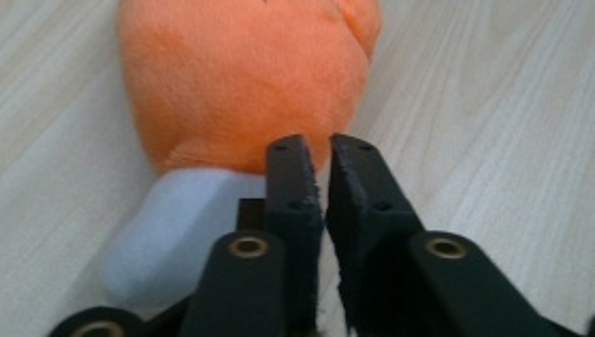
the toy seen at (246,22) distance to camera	11.8 centimetres
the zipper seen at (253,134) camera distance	Not in this picture
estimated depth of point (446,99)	17.7 centimetres
